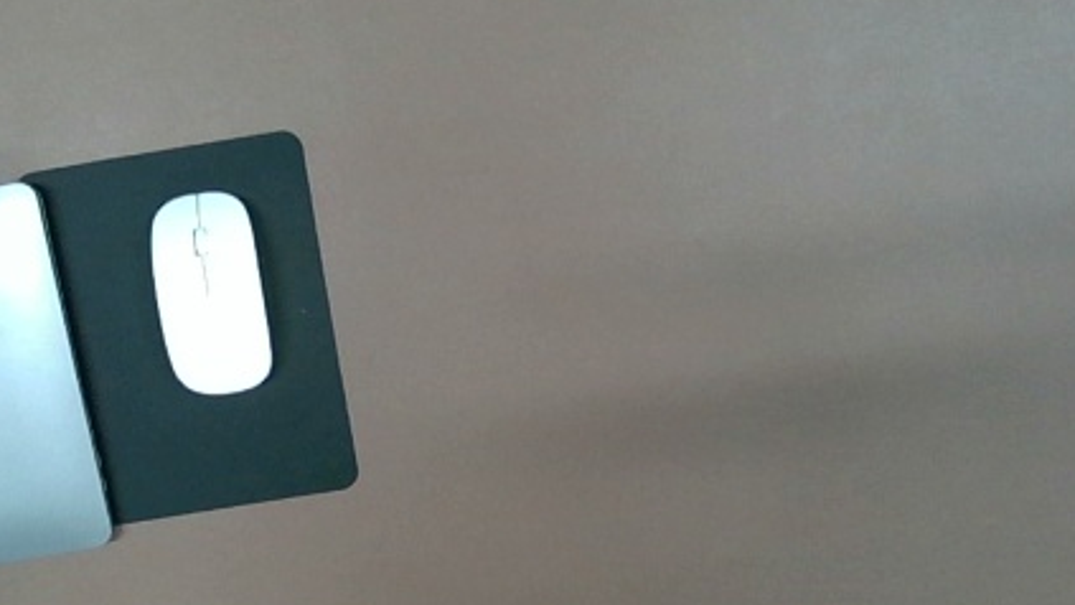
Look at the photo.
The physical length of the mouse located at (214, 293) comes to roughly one hundred fourteen millimetres.
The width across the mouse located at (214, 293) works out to fifty-eight millimetres.
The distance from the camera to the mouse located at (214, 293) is five hundred fifty-four millimetres.
